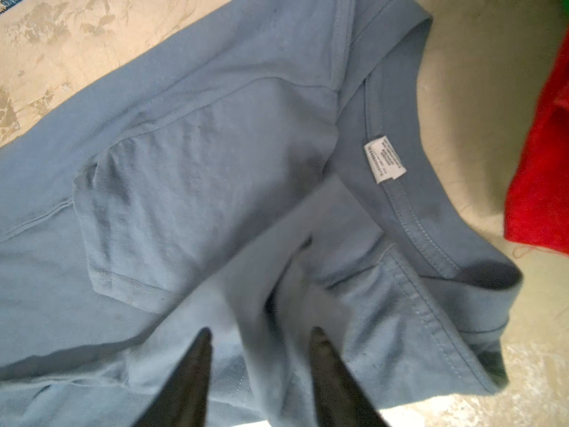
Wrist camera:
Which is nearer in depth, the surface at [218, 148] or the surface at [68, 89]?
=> The surface at [218, 148] is in front.
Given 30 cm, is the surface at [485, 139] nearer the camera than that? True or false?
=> true
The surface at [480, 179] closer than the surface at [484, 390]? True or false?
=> false
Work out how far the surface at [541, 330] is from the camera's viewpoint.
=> I'd say 15.7 cm.
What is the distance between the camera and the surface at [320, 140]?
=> The camera is 17.4 cm from the surface at [320, 140].
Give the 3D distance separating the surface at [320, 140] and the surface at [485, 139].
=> Looks like 10.0 cm.
